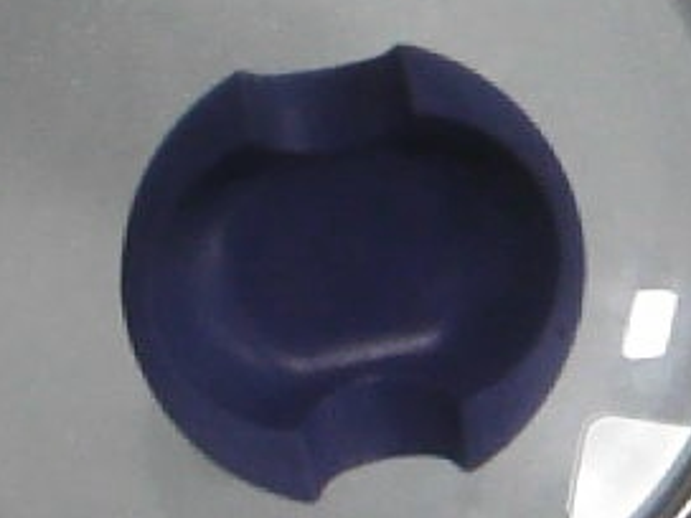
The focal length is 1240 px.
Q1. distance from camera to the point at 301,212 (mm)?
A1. 172 mm

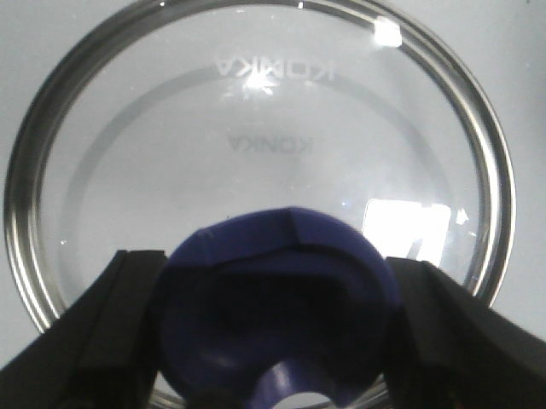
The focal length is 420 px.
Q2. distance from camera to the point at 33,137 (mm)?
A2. 143 mm

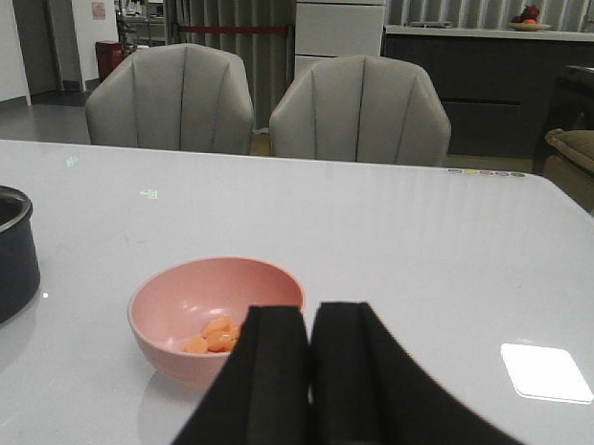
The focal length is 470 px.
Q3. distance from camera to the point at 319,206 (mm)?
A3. 712 mm

